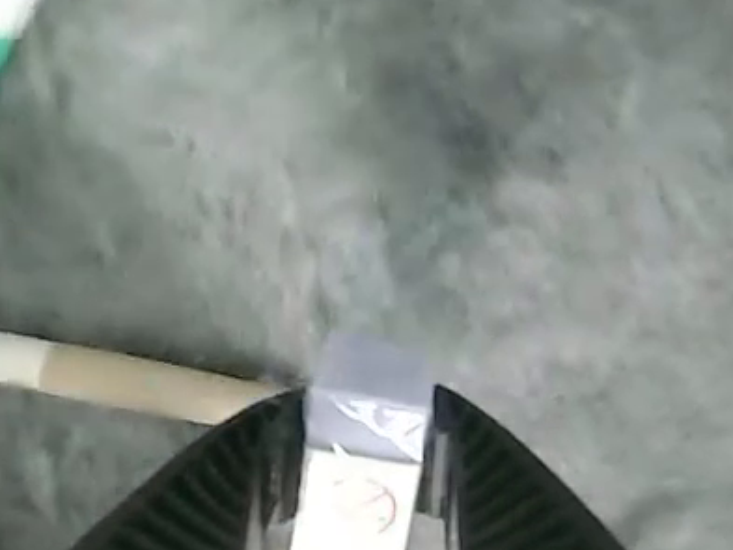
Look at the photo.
Looking through the camera, the point at (x=347, y=433) is about 12 centimeters away.
Taking depth into account, the point at (x=234, y=498) and the point at (x=347, y=433) are 2 centimeters apart.
The distance between the lens and the point at (x=379, y=491) is 12 centimeters.
From the viewpoint of this photo, the eraser at pixel (x=349, y=521) is 12 centimeters away.
Looking at the point at (x=474, y=442) and the point at (x=103, y=79), what sits nearer the lens is the point at (x=474, y=442).
The picture puts the point at (x=713, y=468) at a depth of 18 centimeters.
The distance between the lens and the point at (x=107, y=114) is 16 centimeters.
